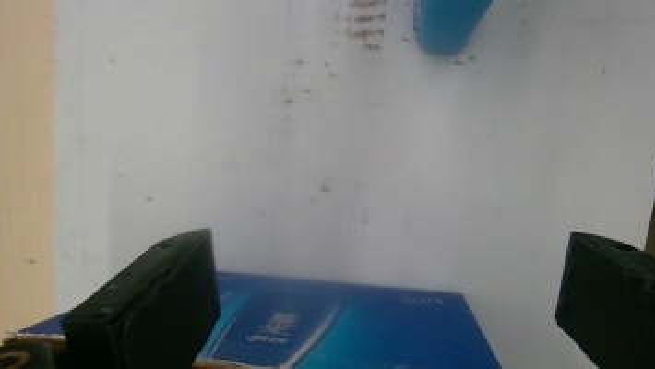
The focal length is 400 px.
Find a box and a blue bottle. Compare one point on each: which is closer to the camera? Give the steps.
Box: at (336, 362), depth ≈ 19.4 cm
Blue bottle: at (445, 41), depth ≈ 29.4 cm
Comparison: 19.4 < 29.4
Closer: box
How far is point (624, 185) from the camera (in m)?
0.308
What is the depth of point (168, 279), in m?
0.074
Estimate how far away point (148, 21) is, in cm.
32.8
